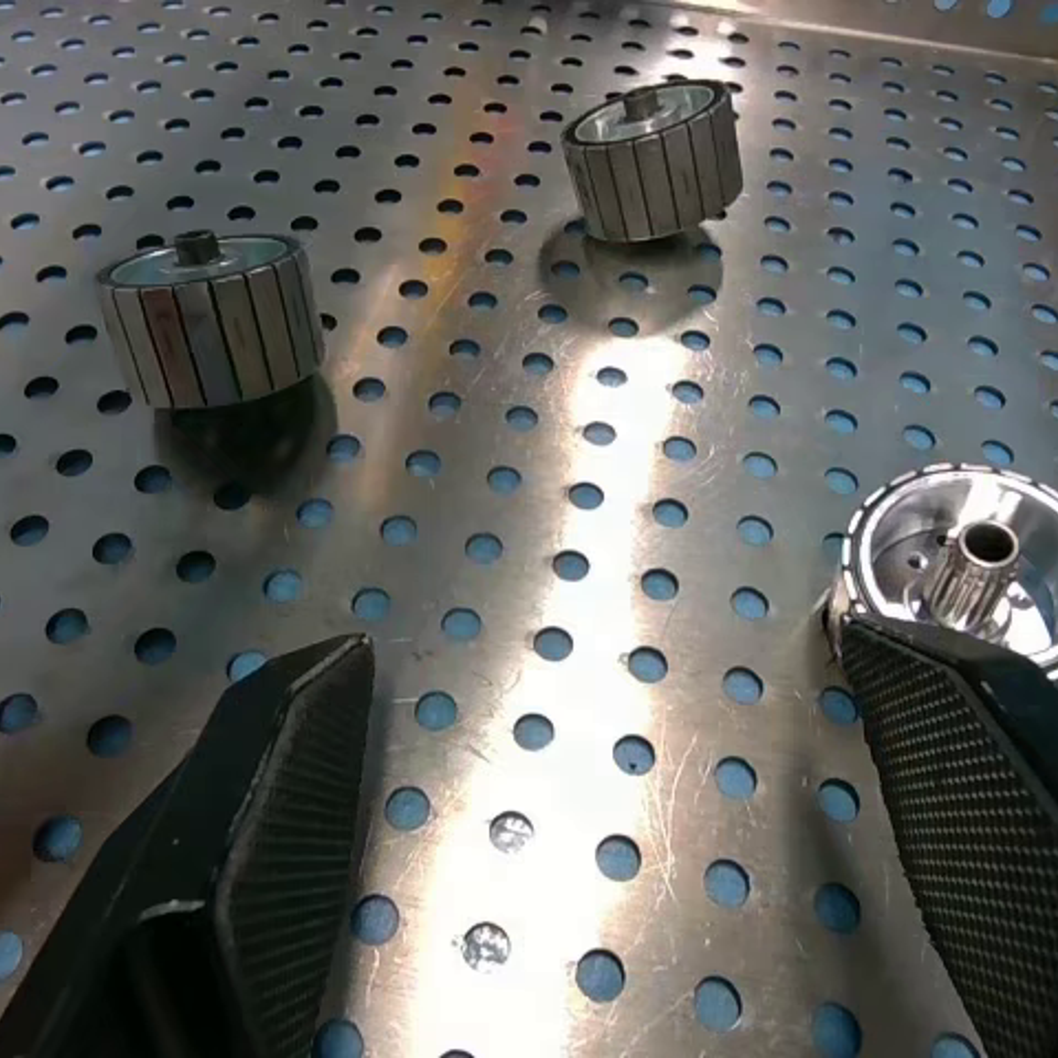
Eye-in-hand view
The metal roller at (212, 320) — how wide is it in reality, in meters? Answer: 0.034 meters
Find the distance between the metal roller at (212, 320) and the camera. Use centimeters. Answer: 14.2 centimeters
